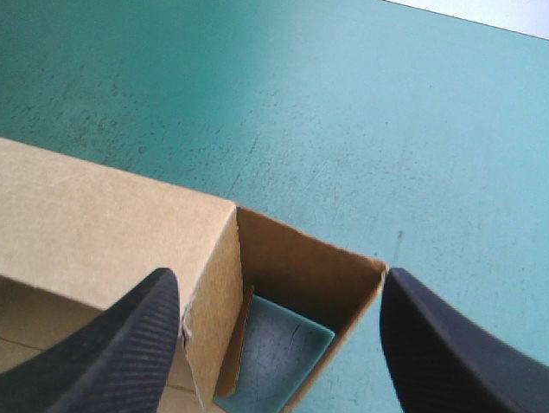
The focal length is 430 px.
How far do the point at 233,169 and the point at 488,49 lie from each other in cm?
39.6

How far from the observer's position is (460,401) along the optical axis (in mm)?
76

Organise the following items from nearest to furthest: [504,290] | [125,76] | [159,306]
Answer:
[159,306] → [504,290] → [125,76]

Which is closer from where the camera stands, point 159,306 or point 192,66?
point 159,306

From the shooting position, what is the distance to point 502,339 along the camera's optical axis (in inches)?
17.19

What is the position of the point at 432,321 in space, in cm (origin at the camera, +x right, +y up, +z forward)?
(3.3, -2.4, 9.0)

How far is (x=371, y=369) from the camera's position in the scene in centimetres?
41.8

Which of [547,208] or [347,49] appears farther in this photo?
[347,49]

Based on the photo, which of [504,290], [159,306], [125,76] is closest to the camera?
[159,306]

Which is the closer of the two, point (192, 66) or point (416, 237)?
point (416, 237)

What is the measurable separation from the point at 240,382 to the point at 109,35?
0.460 metres

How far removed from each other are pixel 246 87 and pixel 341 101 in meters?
0.124

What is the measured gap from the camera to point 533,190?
0.503m

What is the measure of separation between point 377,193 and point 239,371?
0.242m

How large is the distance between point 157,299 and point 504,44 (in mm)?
651

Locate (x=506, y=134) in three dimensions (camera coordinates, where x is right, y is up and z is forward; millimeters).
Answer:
(288, 90, 533)

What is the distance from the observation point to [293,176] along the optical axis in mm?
496

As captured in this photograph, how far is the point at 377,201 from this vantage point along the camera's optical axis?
0.489m

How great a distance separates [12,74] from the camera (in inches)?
20.82

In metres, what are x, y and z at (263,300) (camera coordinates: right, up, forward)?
(-0.011, -0.094, 0.437)

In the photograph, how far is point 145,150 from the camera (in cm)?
49.8

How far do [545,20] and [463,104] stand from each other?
7.21 inches

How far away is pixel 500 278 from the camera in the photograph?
46.1cm
